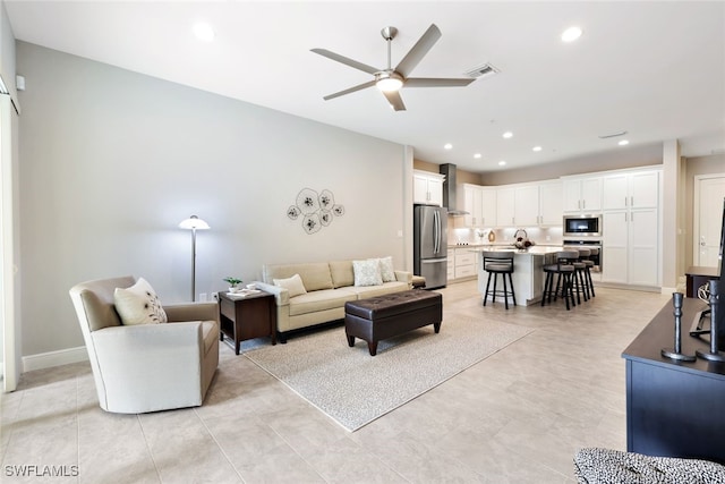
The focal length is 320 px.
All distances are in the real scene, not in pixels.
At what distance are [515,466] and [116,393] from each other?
2664mm

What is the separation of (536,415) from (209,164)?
4.31 meters

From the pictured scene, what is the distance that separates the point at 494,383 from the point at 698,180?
845 cm

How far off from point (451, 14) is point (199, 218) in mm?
3503

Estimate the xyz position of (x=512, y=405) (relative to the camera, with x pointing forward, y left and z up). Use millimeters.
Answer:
(2393, -1116, -1213)

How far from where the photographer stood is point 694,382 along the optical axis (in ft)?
4.09

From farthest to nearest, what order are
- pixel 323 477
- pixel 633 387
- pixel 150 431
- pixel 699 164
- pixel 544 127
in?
pixel 699 164 → pixel 544 127 → pixel 150 431 → pixel 323 477 → pixel 633 387

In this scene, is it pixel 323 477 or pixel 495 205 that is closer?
pixel 323 477

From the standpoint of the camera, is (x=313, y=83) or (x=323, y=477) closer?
(x=323, y=477)

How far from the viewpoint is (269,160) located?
468 centimetres

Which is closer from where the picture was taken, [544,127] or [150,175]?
[150,175]

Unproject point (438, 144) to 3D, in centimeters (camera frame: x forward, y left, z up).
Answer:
(661, -157, 200)

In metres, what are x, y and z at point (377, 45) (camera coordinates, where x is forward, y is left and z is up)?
(3.07, -0.15, 1.87)

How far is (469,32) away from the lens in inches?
113

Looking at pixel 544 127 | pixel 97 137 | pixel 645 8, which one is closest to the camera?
pixel 645 8

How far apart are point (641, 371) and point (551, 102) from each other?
4.17 meters

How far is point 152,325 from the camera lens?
92.2 inches

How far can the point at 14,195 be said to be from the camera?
271 centimetres

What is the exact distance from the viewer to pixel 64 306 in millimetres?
3254

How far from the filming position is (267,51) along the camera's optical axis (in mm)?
3168

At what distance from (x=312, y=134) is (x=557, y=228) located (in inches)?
268

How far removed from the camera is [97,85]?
3.41 meters

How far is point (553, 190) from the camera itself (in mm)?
8172
